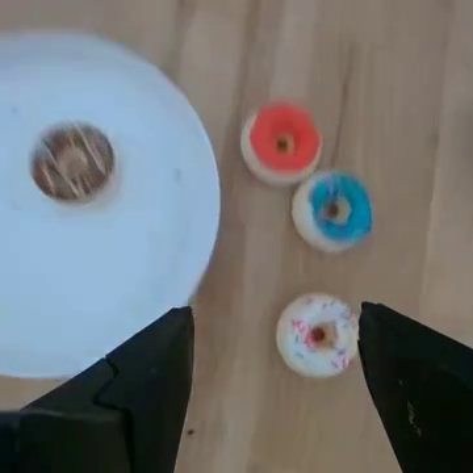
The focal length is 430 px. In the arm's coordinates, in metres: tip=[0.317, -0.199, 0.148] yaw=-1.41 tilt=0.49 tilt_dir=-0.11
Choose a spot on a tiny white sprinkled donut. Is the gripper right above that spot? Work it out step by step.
Tiny white sprinkled donut: at (318, 321)
Spot straight below the gripper: (215, 303)
Error right in the picture ≈ 0.058 m
Error up in the picture ≈ -0.010 m
Picture right, in the arm's axes = (cos(yaw), sin(yaw)) = (cos(-1.41), sin(-1.41)) = (0.160, -0.987)
Picture up, in the arm's axes = (-sin(yaw), cos(yaw)) = (0.987, 0.160)
Move = error right × picture right + error up × picture up = 0.058 × (0.160, -0.987) + (-0.010) × (0.987, 0.160) = (-0.001, -0.059) m
Goal = tip + move = (0.317, -0.199) + (-0.001, -0.059) = (0.316, -0.258) m
Length of the move = √((-0.001)² + (-0.059)²) = 0.059 m
Lined up (within 0.02 m)? 0.059 ≥ 0.02, so no
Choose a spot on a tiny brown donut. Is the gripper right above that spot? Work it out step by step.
Tiny brown donut: at (74, 150)
Spot straight below the gripper: (215, 303)
Error right in the picture ≈ -0.082 m
Error up in the picture ≈ 0.085 m
Picture right, in the arm's axes = (cos(yaw), sin(yaw)) = (cos(-1.41), sin(-1.41)) = (0.160, -0.987)
Picture up, in the arm's axes = (-sin(yaw), cos(yaw)) = (0.987, 0.160)
Move = error right × picture right + error up × picture up = -0.082 × (0.160, -0.987) + 0.085 × (0.987, 0.160) = (0.071, 0.095) m
Goal = tip + move = (0.317, -0.199) + (0.071, 0.095) = (0.388, -0.104) m
Length of the move = √(0.071² + 0.095²) = 0.119 m
Lined up (within 0.02 m)? 0.119 ≥ 0.02, so no
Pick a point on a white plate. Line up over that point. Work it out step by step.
White plate: at (24, 280)
Spot straight below the gripper: (215, 303)
Error right in the picture ≈ -0.111 m
Error up in the picture ≈ 0.013 m
Picture right, in the arm's axes = (cos(yaw), sin(yaw)) = (cos(-1.41), sin(-1.41)) = (0.160, -0.987)
Picture up, in the arm's axes = (-sin(yaw), cos(yaw)) = (0.987, 0.160)
Move = error right × picture right + error up × picture up = -0.111 × (0.160, -0.987) + 0.013 × (0.987, 0.160) = (-0.005, 0.112) m
Goal = tip + move = (0.317, -0.199) + (-0.005, 0.112) = (0.312, -0.087) m
Length of the move = √((-0.005)² + 0.112²) = 0.112 m
Lined up before the move (within 0.02 m)? 0.112 ≥ 0.02, so no
